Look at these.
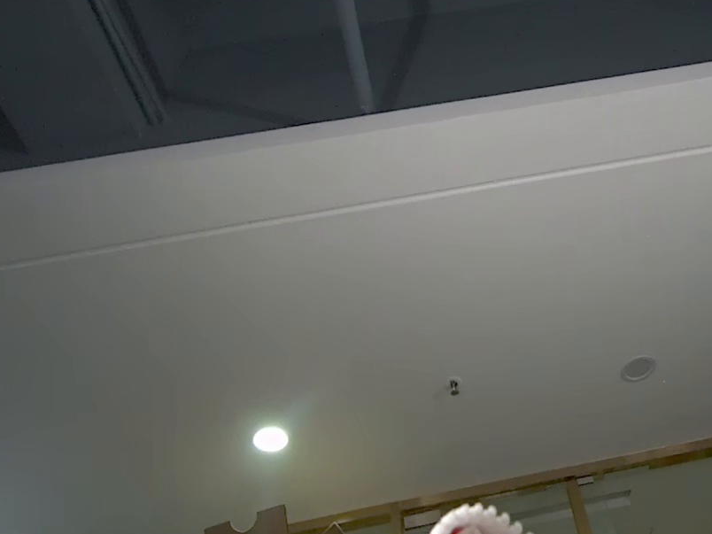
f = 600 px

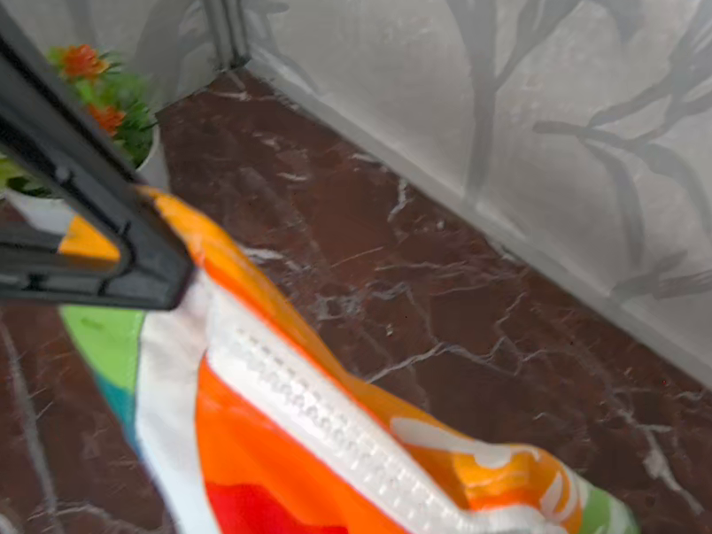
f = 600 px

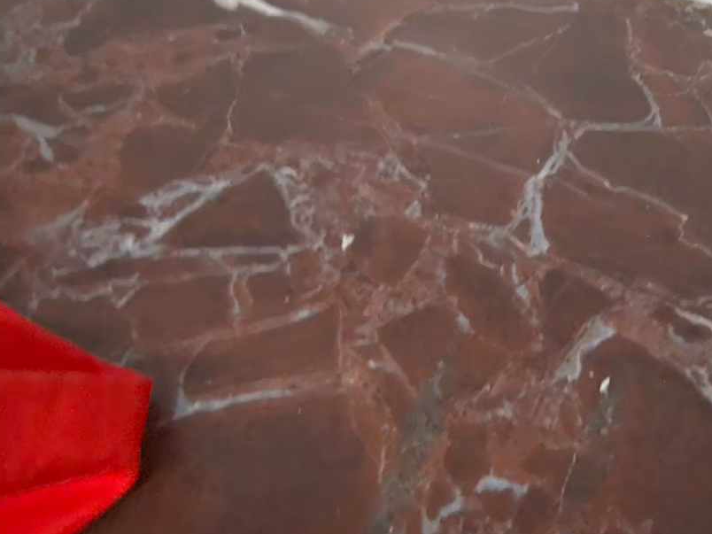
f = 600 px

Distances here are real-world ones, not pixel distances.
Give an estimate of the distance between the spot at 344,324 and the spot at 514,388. 0.06m
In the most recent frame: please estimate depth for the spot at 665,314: 0.20m
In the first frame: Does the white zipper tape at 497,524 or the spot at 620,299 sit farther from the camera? the spot at 620,299
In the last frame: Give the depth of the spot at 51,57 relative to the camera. 0.29m
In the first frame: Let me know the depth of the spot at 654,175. 1.58m
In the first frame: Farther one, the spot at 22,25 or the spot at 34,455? the spot at 34,455
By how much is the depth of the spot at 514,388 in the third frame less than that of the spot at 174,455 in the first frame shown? 2.15m
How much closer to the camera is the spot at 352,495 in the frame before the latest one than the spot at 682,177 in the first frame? 1.47m
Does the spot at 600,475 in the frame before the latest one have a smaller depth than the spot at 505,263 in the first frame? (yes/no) yes
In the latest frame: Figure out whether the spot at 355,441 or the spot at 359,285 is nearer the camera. the spot at 355,441
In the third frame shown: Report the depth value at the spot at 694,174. 0.24m
